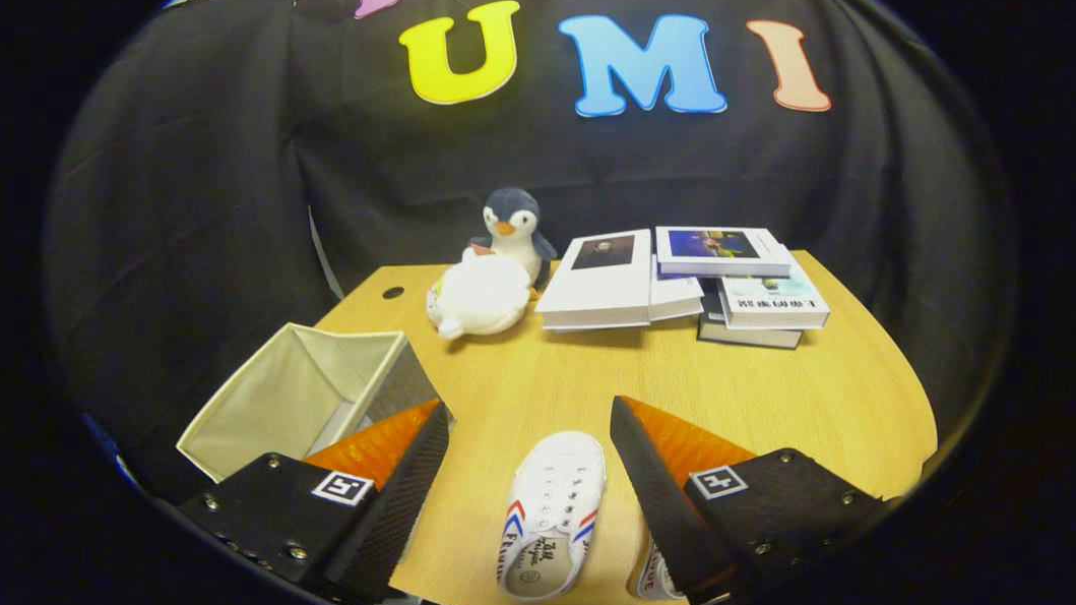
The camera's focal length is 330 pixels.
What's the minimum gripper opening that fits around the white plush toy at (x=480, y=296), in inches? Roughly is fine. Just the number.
7
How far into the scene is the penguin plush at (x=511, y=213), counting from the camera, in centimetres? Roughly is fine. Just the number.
58
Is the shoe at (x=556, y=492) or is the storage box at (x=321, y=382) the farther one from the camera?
storage box
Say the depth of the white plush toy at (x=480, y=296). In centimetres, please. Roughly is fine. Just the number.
52
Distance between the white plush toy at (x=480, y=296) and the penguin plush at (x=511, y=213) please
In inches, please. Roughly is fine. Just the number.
7
